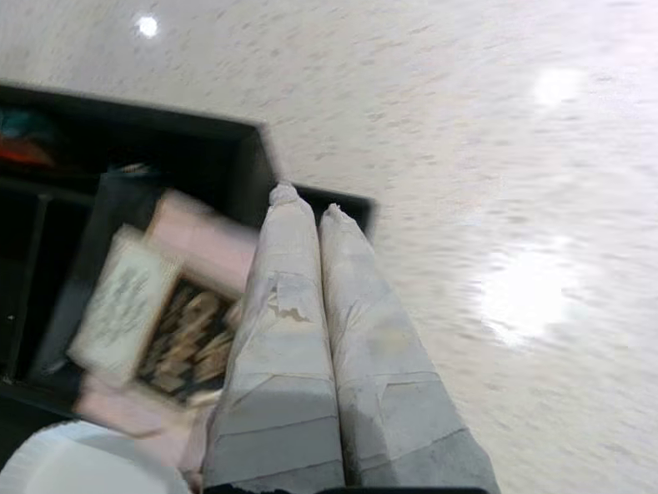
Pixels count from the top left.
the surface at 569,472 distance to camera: 9 inches.
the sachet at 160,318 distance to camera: 7 inches.
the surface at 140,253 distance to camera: 7 inches.
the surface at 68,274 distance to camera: 8 inches.
